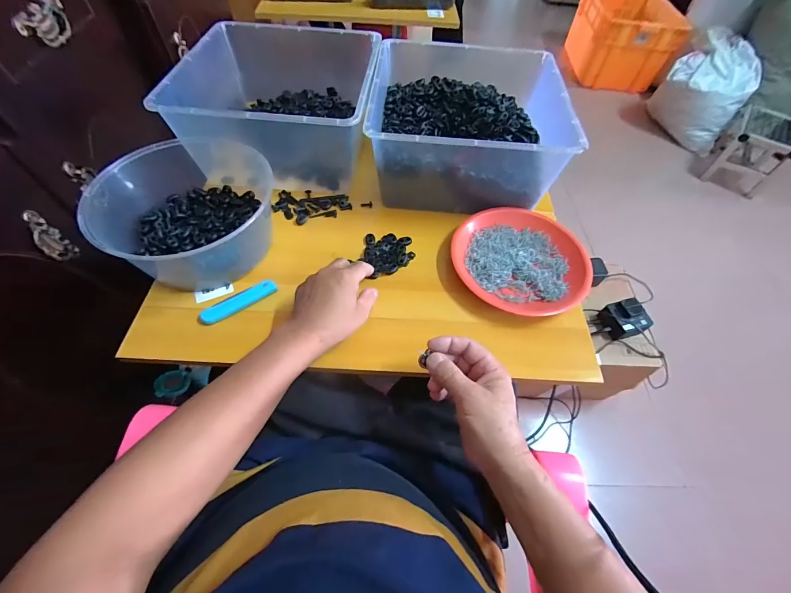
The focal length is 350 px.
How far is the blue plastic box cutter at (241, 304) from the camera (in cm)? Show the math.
Edge pixels: (199, 321), (276, 284)
True span across the line of sight ≈ 11.4 cm
Span in the image = √((276 − 199)² + (321 − 284)²) = 85 px
Depth = focal length × true span ÷ span in the image = 350 × 11.4 ÷ 85 = 46.9 cm
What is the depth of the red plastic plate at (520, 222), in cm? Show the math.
Edge pixels: (452, 263), (592, 264)
True span across the line of sight ≈ 20.3 cm
Span in the image = √((592 − 452)² + (264 − 263)²) = 140 px
Depth = focal length × true span ÷ span in the image = 350 × 20.3 ÷ 140 = 50.8 cm
